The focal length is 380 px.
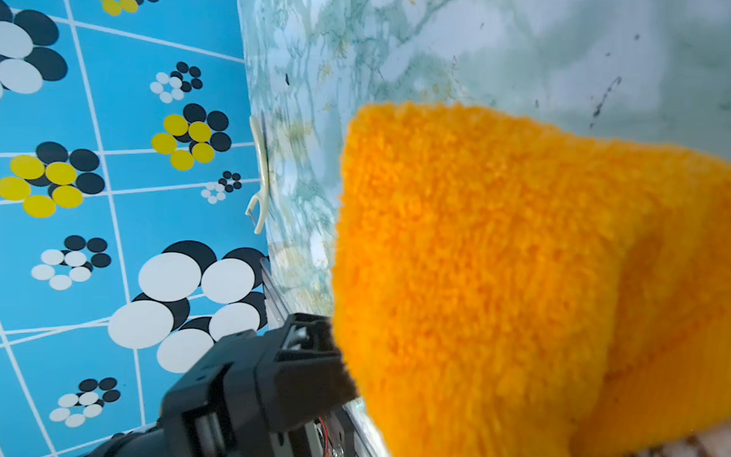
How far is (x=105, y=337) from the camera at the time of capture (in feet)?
2.194

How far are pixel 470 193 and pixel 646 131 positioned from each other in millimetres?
68

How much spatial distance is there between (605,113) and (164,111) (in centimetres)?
63.1

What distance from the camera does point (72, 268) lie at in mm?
629

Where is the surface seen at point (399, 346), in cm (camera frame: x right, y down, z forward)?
(0.6, 1.8, 6.2)

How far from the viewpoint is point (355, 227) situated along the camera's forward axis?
0.233 ft

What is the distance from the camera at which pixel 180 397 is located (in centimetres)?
13.9

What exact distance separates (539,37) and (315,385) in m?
0.130

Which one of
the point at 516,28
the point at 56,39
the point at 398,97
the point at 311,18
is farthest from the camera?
the point at 56,39

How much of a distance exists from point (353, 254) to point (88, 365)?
2.448 ft

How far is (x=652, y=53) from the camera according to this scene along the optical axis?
0.084m

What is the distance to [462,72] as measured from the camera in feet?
0.501

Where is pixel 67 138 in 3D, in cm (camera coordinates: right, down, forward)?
(-36.6, -10.5, 58.9)

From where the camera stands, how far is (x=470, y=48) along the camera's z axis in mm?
146

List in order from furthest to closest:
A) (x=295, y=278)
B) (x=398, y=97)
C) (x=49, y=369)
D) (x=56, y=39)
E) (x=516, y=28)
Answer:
1. (x=49, y=369)
2. (x=56, y=39)
3. (x=295, y=278)
4. (x=398, y=97)
5. (x=516, y=28)

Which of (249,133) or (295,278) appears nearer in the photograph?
(295,278)

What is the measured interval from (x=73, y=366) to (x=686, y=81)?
79.9 cm

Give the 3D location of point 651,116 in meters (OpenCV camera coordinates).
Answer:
(0.075, -0.028, 0.086)

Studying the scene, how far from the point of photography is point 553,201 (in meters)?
0.052

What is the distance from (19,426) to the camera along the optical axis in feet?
2.179

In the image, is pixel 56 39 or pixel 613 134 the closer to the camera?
pixel 613 134

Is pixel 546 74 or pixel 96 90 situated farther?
pixel 96 90

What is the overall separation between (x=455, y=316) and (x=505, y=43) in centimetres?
11.0
